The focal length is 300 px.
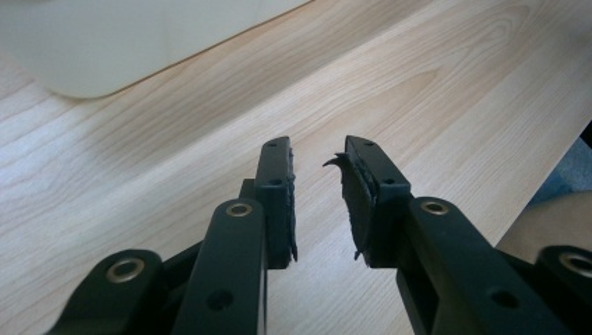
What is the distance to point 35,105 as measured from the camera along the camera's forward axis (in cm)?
14.6

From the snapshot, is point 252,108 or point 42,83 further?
point 252,108

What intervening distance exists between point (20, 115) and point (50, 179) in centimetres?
3.5

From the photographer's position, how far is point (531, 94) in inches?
10.33

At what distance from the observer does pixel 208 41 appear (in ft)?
0.56

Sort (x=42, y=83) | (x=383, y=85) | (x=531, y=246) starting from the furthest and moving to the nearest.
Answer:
(x=531, y=246)
(x=383, y=85)
(x=42, y=83)

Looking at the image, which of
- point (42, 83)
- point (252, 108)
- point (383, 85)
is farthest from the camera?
point (383, 85)

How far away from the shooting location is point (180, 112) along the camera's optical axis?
0.17 metres

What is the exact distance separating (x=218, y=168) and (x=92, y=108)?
70 mm

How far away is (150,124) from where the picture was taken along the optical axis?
16.0 cm

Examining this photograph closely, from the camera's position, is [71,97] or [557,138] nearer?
[71,97]

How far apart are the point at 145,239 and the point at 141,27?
0.316 ft

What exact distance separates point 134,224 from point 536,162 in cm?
29.0

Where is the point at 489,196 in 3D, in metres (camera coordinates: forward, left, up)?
(0.219, -0.140, -0.021)

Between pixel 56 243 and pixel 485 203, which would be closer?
pixel 56 243

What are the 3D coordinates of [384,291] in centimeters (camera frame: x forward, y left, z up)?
(17.6, -5.2, -7.2)

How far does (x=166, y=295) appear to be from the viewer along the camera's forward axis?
0.06 meters

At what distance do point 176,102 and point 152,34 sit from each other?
40mm

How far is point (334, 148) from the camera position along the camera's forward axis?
19.0 centimetres

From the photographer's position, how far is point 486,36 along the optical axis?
265mm

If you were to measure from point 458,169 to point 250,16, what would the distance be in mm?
173

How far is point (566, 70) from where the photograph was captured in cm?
28.7

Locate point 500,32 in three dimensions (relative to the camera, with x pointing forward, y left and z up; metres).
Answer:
(0.273, -0.185, 0.123)
